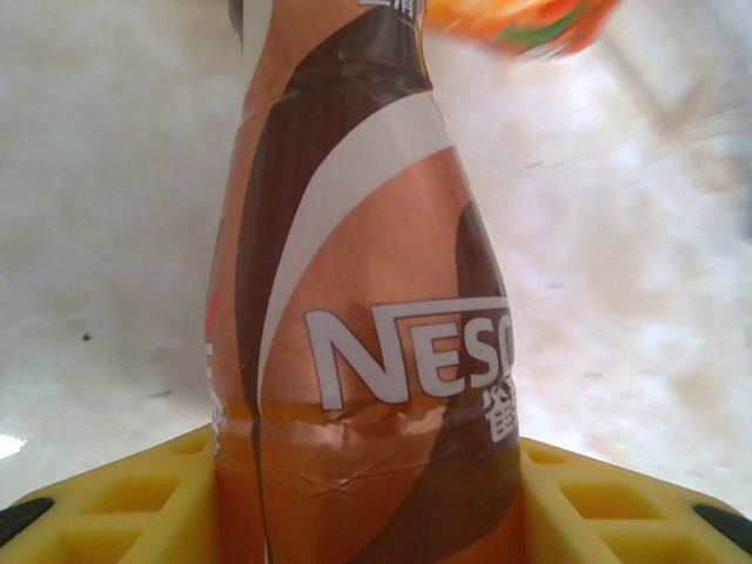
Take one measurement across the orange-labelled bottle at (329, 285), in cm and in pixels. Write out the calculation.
True size ≈ 4.7 cm
Opposite edges: (210, 293), (499, 275)
Size in pixels = √((499 − 210)² + (293 − 275)²) = 290 px
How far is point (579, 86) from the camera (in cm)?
21.0
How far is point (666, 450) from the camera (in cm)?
23.1
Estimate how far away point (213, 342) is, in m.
0.073
